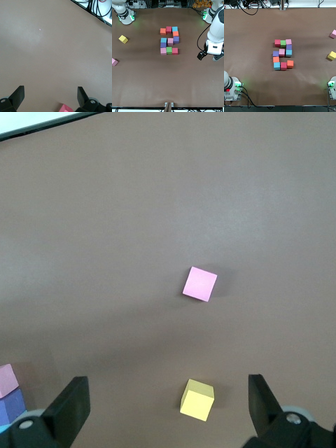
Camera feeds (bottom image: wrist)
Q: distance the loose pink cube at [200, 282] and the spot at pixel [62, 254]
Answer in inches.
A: About 13.5 inches.
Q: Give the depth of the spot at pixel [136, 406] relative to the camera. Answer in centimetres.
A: About 68.9 centimetres.
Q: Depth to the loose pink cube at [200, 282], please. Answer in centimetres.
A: About 58.9 centimetres.
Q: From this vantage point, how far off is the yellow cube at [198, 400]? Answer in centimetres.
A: About 61.1 centimetres.
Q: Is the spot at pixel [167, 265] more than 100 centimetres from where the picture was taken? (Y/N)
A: N.
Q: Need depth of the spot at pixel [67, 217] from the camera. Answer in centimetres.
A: About 66.5 centimetres.
